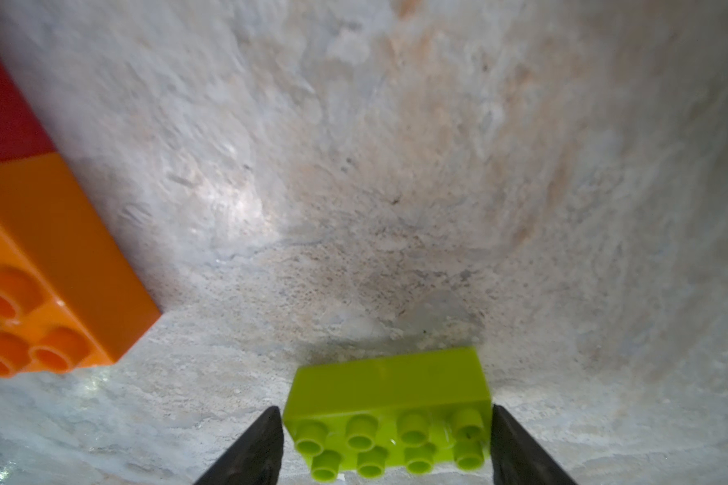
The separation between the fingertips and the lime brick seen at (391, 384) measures 1.6 centimeters.
